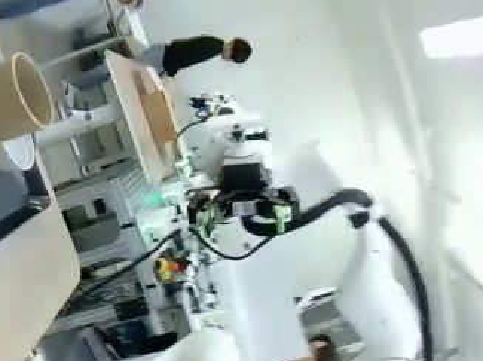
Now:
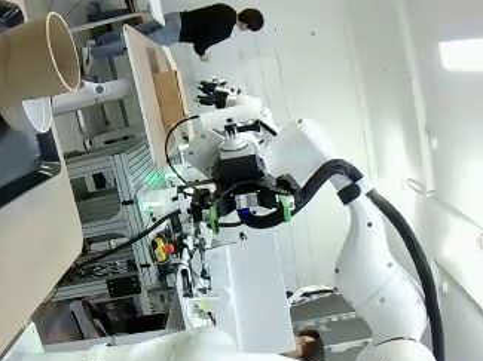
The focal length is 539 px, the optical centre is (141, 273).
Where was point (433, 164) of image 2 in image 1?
[428, 153]
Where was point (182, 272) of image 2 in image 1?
[188, 289]
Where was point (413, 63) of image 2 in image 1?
[399, 55]
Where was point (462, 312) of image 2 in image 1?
[472, 298]
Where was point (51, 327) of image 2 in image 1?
[64, 356]
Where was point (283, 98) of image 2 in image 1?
[274, 105]
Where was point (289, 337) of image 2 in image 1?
[300, 345]
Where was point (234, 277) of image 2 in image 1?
[240, 290]
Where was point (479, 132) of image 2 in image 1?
[470, 118]
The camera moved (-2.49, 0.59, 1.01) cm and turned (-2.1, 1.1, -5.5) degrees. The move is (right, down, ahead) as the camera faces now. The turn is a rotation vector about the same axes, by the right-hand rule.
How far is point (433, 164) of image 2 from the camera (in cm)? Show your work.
In image 1: (428, 153)
Lens distortion: too large to triangulate
Depth ≈ 352.4 cm
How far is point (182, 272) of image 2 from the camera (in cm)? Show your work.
In image 1: (188, 289)
Lens distortion: small
With the camera's turn undone = (188, 289) rotated by (2.1, -1.1, 5.5) degrees = (177, 273)
Parallax in x = 177 - 182 = -5 px, too small to triangulate
Depth ≈ 248.0 cm
